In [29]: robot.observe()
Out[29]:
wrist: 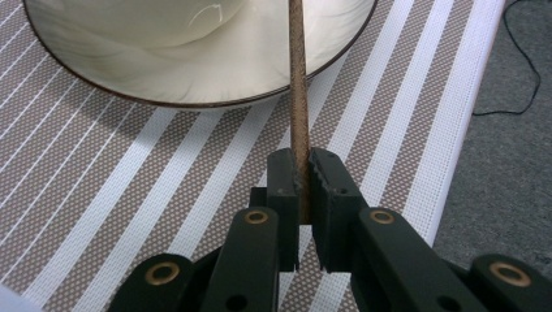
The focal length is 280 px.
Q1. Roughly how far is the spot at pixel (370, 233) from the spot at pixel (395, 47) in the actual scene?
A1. about 13.9 centimeters

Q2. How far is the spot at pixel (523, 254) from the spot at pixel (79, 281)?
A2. about 99.1 centimeters

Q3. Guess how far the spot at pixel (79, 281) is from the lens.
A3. about 12.5 centimeters

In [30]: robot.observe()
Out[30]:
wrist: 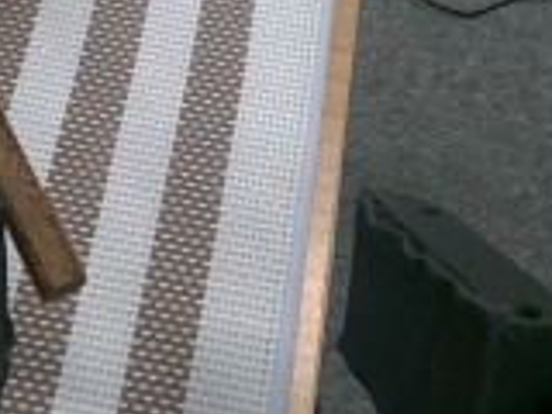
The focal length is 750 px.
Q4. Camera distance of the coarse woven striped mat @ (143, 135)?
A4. about 14.9 centimeters

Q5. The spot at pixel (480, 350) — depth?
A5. about 7.6 centimeters

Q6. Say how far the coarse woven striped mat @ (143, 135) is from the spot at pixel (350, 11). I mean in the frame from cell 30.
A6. about 7.6 centimeters

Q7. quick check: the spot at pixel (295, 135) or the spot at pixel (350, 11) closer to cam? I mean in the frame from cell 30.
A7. the spot at pixel (295, 135)

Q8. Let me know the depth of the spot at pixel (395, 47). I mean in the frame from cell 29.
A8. about 16.6 centimeters

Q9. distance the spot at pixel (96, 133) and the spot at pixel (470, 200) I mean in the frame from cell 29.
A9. about 91.7 centimeters

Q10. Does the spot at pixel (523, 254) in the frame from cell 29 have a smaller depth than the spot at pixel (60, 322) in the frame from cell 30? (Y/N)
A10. N

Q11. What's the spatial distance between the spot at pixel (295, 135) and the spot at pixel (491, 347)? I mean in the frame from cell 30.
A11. about 8.7 centimeters

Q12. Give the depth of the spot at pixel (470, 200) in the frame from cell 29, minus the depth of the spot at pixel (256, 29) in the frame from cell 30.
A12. 62.4 centimeters

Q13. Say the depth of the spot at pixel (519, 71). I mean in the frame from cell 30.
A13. about 100.0 centimeters

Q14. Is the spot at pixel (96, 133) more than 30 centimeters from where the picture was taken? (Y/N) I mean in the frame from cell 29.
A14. N

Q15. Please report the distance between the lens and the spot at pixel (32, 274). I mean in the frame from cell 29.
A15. about 12.6 centimeters

